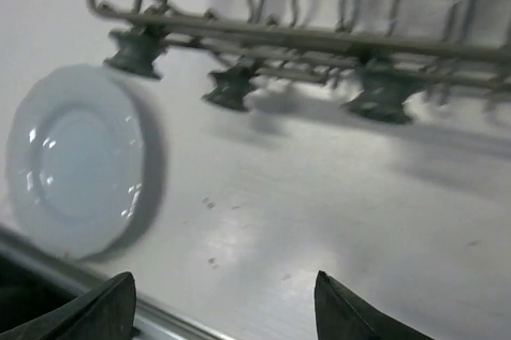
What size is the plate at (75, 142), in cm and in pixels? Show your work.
Actual size ≈ 15.1 cm
Edge pixels: (71, 258), (79, 66)
Apparent size = √((79 - 71)² + (258 - 66)²) = 192 px
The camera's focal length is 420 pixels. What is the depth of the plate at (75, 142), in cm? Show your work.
Depth = focal length · actual size / apparent size = 420 · 15.1 / 192 = 33.0 cm
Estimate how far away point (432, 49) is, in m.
0.147
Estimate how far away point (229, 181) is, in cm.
29.0
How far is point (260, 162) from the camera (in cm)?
27.9
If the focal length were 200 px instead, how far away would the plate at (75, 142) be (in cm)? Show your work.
Depth = focal length · actual size / apparent size = 200 · 15.1 / 192 = 15.7 cm
